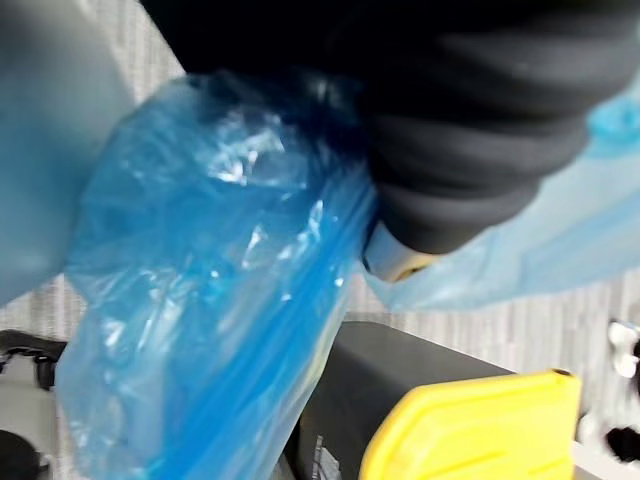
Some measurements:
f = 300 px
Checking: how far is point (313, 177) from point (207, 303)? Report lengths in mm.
approximately 51 mm
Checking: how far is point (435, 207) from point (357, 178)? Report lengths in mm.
approximately 21 mm
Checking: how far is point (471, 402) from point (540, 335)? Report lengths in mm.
approximately 998 mm
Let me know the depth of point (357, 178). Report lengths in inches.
approximately 3 in
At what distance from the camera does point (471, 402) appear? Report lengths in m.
approximately 0.30 m
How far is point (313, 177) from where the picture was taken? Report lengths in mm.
approximately 79 mm
